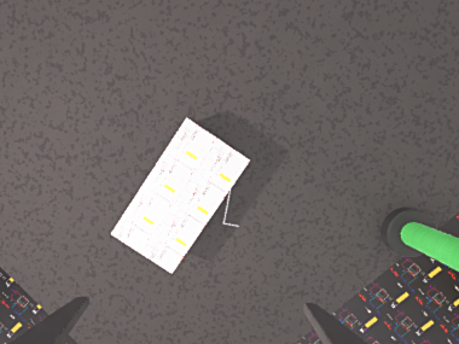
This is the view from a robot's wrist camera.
Is the box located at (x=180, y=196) still farther away than 17cm along the line the tool tip is pointing? Answer: Yes
remaining TCP advance to the hex key? Answer: The hex key: 38.2cm.
Figure out whether the box lies left or right of the hand. Answer: Left, I think.
